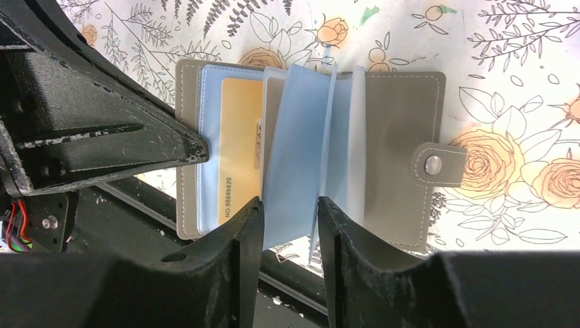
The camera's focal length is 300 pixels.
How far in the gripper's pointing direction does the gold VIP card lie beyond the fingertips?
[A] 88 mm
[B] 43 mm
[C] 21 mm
[B]
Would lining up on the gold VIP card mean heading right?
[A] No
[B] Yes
[A]
